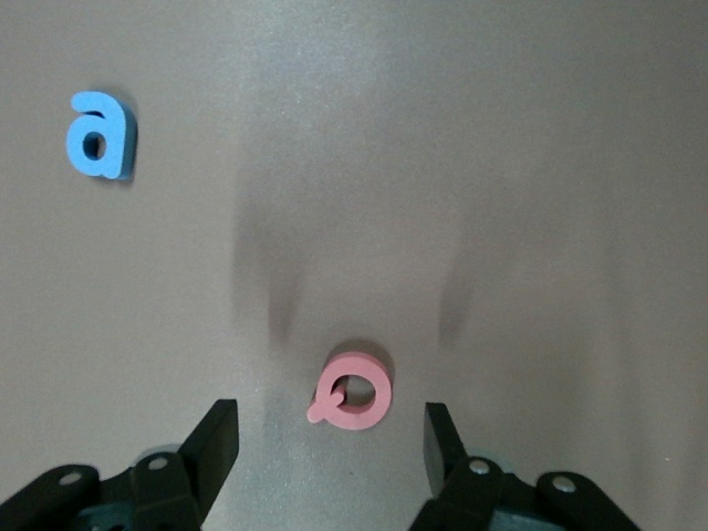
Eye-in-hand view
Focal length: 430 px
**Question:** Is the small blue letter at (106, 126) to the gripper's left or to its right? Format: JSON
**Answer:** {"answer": "left"}

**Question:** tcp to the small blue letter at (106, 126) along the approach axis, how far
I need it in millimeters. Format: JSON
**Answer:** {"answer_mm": 15}

